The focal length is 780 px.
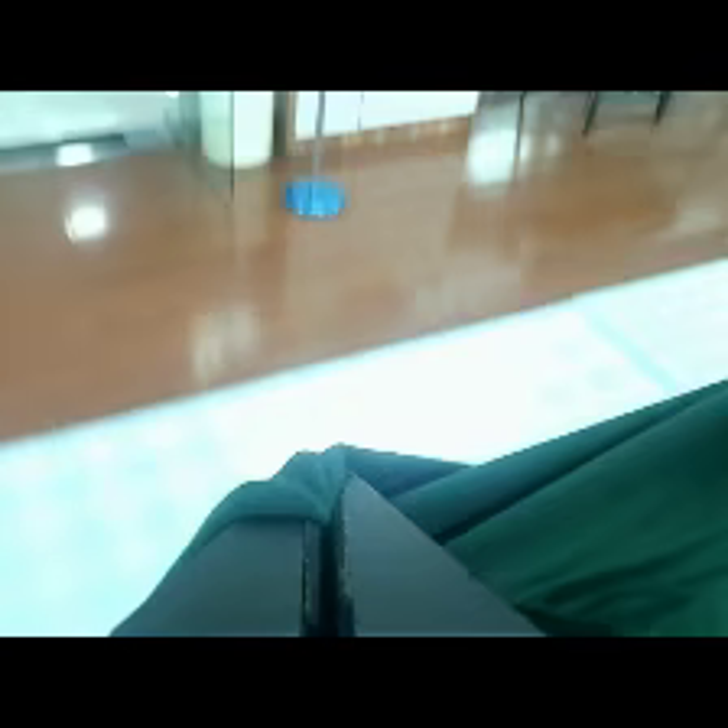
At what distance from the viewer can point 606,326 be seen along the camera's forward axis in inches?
45.69

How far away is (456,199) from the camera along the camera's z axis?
4.596ft

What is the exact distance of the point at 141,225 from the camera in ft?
4.102

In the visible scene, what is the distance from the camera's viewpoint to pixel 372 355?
1067mm

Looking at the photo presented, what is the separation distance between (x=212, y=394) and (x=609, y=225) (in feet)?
2.645

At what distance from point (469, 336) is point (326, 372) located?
0.740ft

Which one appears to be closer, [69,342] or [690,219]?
[69,342]

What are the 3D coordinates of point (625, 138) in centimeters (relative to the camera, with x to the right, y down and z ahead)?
(60.8, -50.7, 165.7)

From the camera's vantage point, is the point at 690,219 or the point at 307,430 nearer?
the point at 307,430

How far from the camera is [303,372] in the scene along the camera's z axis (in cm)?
102.9

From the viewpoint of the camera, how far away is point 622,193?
4.835 feet

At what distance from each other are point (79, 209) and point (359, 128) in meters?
0.574

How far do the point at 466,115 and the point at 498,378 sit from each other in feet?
2.685

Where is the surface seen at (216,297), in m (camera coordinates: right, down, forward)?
(-0.178, -0.115, 1.129)

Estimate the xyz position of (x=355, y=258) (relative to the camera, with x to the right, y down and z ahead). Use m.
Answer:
(0.026, -0.187, 1.234)

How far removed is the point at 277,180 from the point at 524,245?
0.449 m

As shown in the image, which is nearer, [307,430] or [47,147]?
[307,430]

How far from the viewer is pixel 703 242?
4.482ft

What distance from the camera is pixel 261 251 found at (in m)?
1.225

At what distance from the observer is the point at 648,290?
1239 mm

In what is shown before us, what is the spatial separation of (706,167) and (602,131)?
224 mm
